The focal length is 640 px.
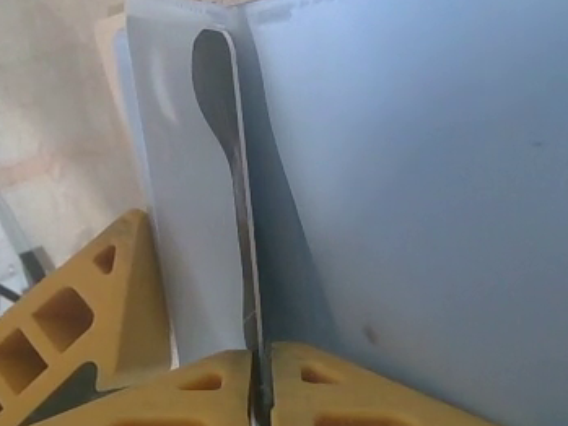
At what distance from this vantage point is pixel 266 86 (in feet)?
0.291

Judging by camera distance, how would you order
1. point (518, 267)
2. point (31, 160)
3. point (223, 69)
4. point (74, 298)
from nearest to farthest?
1. point (518, 267)
2. point (223, 69)
3. point (74, 298)
4. point (31, 160)

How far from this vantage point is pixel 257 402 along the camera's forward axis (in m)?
0.086

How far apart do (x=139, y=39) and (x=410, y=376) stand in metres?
0.077

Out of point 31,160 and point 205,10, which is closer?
point 205,10

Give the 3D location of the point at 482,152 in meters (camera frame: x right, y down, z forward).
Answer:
(0.019, -0.006, 0.062)

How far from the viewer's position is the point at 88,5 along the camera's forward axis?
0.157 meters

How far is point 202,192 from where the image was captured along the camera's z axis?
0.384 ft

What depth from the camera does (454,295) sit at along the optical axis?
7.3cm

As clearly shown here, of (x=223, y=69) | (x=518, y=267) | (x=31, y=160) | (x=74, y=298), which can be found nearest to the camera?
(x=518, y=267)

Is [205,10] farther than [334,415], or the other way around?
[205,10]

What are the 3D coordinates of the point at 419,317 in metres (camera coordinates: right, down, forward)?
(0.016, 0.012, 0.079)

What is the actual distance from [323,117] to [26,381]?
8.8cm

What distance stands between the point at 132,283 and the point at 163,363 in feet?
0.073

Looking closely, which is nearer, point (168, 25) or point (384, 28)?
point (384, 28)

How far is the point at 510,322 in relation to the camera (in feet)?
0.220

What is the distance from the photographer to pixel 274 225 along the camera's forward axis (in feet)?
0.333

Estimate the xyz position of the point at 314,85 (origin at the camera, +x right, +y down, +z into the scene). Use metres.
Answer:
(0.004, -0.016, 0.079)

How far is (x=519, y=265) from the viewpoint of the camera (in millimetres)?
63

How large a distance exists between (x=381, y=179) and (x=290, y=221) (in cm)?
2.4

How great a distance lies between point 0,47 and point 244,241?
0.806 ft

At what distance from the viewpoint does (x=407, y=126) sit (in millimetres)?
68

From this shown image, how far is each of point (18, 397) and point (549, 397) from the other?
0.098 m
